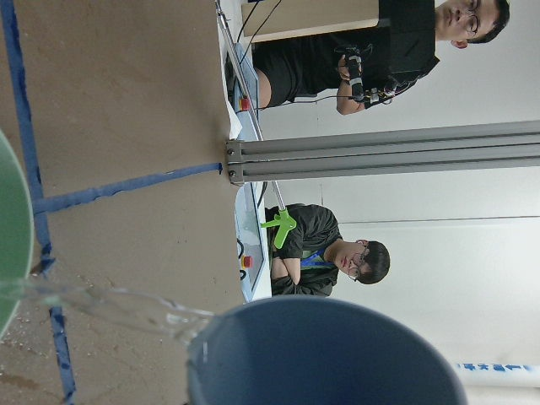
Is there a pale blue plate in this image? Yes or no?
no
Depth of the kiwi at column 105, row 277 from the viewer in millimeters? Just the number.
no kiwi in view
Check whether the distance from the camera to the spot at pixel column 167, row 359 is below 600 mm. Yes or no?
yes
